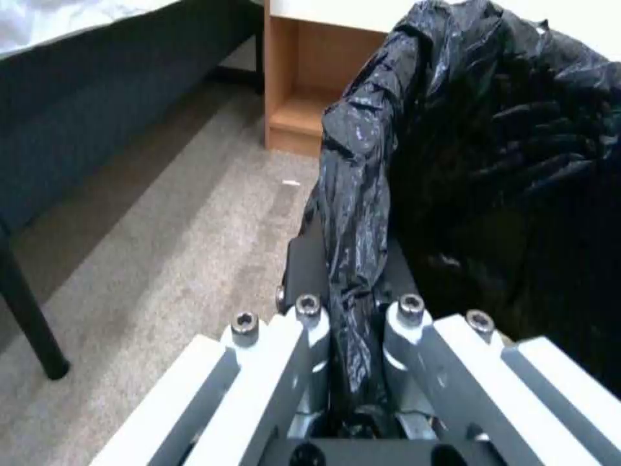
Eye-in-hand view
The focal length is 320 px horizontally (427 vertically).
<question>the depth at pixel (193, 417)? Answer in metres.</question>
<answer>0.071m.</answer>
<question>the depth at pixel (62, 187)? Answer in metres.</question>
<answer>0.408m.</answer>
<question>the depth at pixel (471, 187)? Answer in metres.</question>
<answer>0.190m.</answer>
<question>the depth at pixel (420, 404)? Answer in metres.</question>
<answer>0.090m.</answer>
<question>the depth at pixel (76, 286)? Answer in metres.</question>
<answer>0.566m.</answer>
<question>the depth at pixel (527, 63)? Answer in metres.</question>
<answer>0.152m.</answer>
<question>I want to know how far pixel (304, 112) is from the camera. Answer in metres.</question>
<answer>0.965m.</answer>
